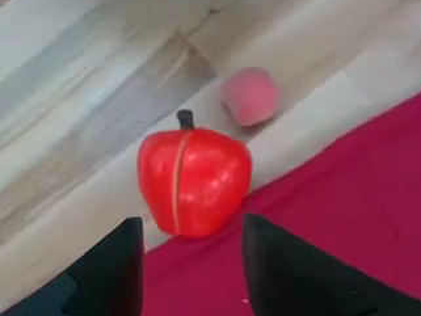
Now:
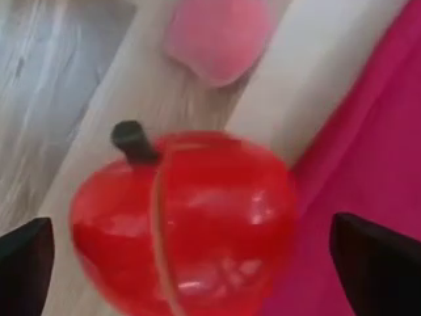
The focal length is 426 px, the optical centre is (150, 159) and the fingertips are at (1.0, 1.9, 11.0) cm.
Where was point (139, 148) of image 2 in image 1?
[187, 124]
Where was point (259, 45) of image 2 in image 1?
[269, 110]
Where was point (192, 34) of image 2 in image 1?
[236, 90]
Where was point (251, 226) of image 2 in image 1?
[221, 179]
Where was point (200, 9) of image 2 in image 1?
[244, 80]
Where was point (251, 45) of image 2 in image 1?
[262, 106]
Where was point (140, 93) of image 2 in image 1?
[200, 116]
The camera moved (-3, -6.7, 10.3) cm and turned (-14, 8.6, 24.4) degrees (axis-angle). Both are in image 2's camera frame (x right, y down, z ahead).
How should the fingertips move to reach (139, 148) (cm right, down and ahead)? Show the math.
Match in image 1: (187, 124)
Lens distortion: small
Without the rotation = (187, 124) rotated by (14, -8.6, -24.4) degrees = (83, 19)
Shift in y = 19 − 148 = -129 px
Pixels from centre = 19 − 159 = -140 px
Depth = (focal length × move down − pixels from centre × move ahead) ÷ shift = (426 × (-6.7) − (-140) × 10.3) ÷ (-129) = (-2854.2 − (-1442)) ÷ (-129) = -1412.2 ÷ (-129) = 10.9 cm
Right of the camera = (x − centre x) × depth ÷ focal length = (139 − 150) × 10.9 ÷ 426 = -0.3 cm
Down from the camera = (y − centre y) × depth ÷ focal length = (148 − 159) × 10.9 ÷ 426 = -0.3 cm
Offset = (right, down, depth) − fingertips = (-0.3, -0.3, 10.9) − (1.0, 1.9, 11.0) = (-1.3, -2.2, -0.1) cm
Between the fingers? no
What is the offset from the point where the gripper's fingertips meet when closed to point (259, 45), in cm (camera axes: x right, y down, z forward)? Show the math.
Match in image 1: (269, 110)
Lens distortion: small
Without the rotation = (269, 110) rotated by (14, -8.6, -24.4) degrees = (155, -30)
Shift in x = 155 − 259 = -104 px
Pixels from centre = 155 − 150 = 5 px
Depth = (focal length × move right − pixels from centre × move ahead) ÷ shift = (426 × (-3) − 5 × 10.3) ÷ (-104) = (-1278 − 51.5) ÷ (-104) = -1329.5 ÷ (-104) = 12.8 cm
Right of the camera = (x − centre x) × depth ÷ focal length = (259 − 150) × 12.8 ÷ 426 = 3.3 cm
Down from the camera = (y − centre y) × depth ÷ focal length = (45 − 159) × 12.8 ÷ 426 = -3.4 cm
Offset = (right, down, depth) − fingertips = (3.3, -3.4, 12.8) − (1.0, 1.9, 11.0) = (2.3, -5.3, 1.8) cm
Between the fingers? no
